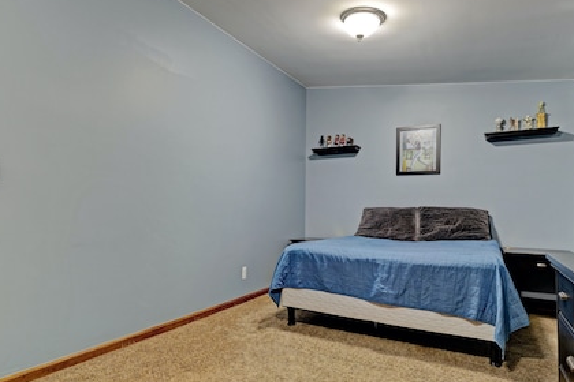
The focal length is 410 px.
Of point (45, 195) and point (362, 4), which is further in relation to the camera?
point (362, 4)

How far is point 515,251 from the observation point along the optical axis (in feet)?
13.5

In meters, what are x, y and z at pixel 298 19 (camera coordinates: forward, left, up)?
(3.31, -0.08, 1.34)

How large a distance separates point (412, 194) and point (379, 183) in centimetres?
38

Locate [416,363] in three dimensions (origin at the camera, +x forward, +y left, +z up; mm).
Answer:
(2477, -748, -1021)

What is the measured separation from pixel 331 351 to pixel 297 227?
244 cm

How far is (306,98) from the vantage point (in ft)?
17.3

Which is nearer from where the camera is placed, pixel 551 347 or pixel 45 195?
pixel 45 195

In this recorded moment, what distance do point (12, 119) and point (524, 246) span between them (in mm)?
4691

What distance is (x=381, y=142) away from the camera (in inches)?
197

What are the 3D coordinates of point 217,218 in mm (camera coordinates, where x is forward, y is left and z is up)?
(3473, 602, -243)

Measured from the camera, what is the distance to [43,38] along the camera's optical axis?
6.77 ft

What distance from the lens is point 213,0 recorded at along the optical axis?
3.01 metres

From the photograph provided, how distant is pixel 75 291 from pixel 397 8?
291 centimetres

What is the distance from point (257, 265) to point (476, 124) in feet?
9.29

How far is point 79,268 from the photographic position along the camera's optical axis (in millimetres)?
2231

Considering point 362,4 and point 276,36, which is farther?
point 276,36

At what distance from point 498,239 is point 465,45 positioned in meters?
2.07

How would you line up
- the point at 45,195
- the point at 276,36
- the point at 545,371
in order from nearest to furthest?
the point at 45,195 → the point at 545,371 → the point at 276,36

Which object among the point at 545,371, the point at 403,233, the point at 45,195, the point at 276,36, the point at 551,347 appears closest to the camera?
the point at 45,195

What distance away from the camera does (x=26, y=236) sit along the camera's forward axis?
1.96 meters

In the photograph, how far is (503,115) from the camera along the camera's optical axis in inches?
185

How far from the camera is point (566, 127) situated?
14.8 ft
